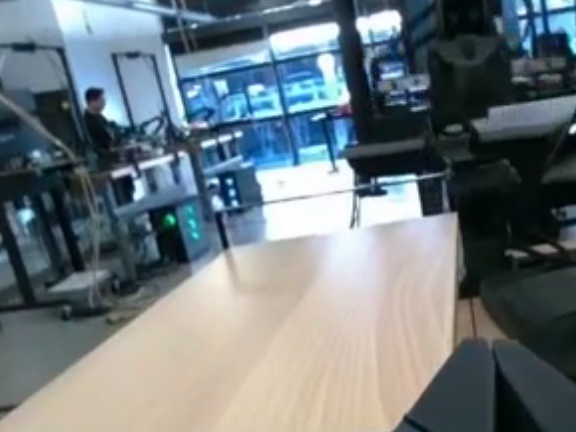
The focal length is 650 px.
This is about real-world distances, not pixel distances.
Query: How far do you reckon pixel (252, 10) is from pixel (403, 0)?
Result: About 437.9 cm, straight-line.
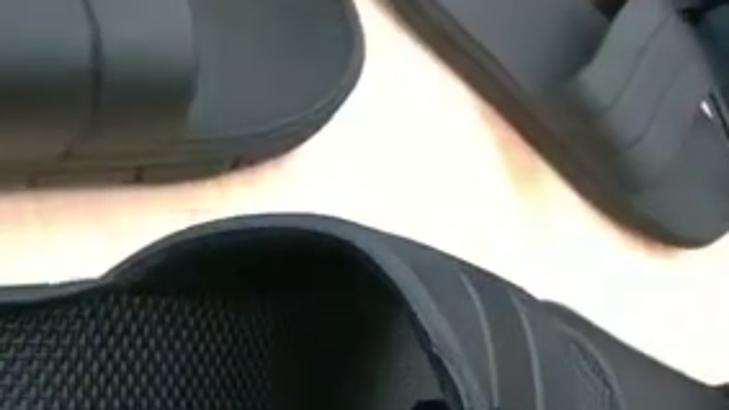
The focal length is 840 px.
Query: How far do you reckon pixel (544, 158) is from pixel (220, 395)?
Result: About 34.7 cm, straight-line.
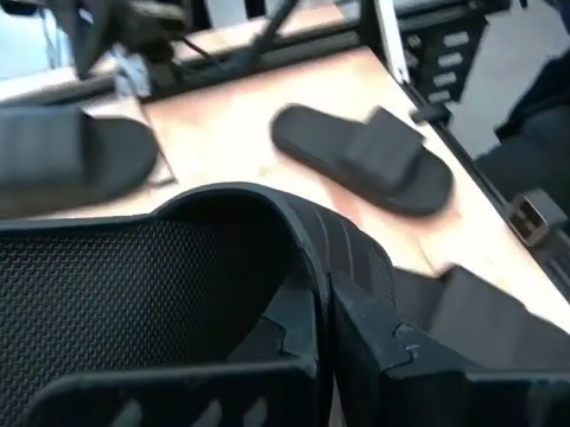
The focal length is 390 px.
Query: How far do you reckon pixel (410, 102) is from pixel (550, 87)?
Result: About 39.5 cm, straight-line.
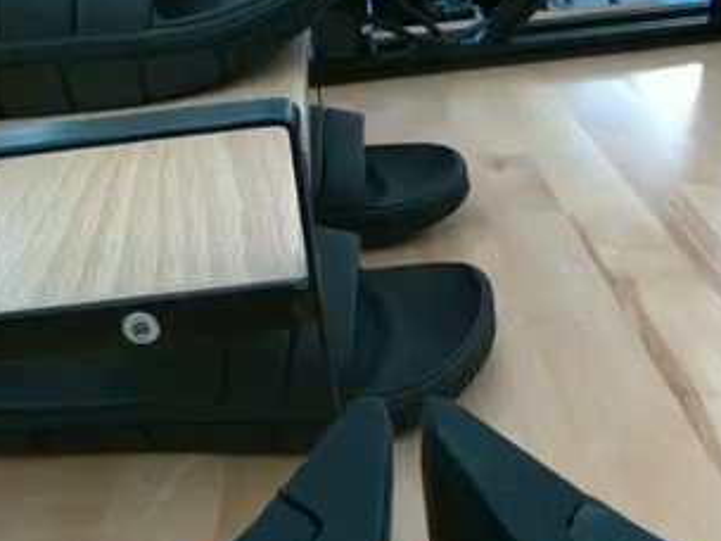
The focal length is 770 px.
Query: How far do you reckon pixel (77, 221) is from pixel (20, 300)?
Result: About 3.2 cm, straight-line.
